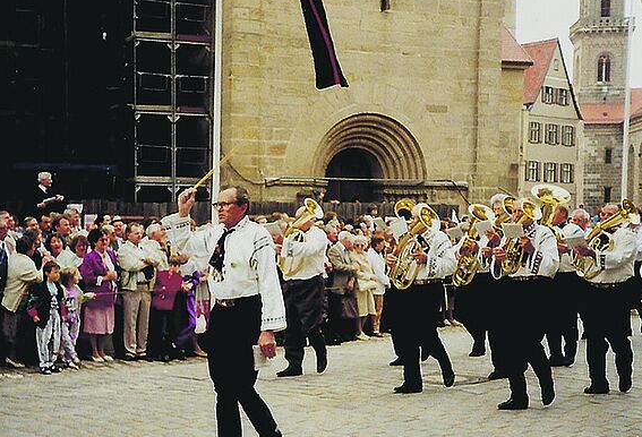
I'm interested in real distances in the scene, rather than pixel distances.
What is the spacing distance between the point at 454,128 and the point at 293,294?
15246mm

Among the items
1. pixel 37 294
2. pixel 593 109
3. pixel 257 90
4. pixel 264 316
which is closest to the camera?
pixel 264 316

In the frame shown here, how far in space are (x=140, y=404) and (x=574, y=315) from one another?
548cm

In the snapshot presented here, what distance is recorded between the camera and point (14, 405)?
30.0 feet

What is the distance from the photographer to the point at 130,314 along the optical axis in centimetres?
1244

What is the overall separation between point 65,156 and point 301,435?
57.9ft

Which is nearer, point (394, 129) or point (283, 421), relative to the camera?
point (283, 421)

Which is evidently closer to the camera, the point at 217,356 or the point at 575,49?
the point at 217,356

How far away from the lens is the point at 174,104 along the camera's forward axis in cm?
2341

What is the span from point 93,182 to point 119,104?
201 cm

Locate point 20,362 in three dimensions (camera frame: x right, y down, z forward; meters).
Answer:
(-3.61, 1.73, 11.69)

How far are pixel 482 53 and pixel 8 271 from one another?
1748 centimetres

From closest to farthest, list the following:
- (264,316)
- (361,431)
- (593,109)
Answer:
(264,316), (361,431), (593,109)

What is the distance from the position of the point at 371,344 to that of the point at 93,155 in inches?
487

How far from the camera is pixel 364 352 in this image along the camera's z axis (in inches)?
526

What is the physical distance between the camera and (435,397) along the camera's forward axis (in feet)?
31.7

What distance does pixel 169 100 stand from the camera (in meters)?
23.9

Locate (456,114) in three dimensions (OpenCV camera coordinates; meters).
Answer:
(3.57, -2.73, 26.14)

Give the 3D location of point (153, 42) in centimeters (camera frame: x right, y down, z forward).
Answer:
(-399, -419, 2339)

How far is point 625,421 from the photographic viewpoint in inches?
340

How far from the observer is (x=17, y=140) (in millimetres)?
23762

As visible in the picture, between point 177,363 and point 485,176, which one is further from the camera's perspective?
point 485,176

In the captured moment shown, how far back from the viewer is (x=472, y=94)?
2629 centimetres
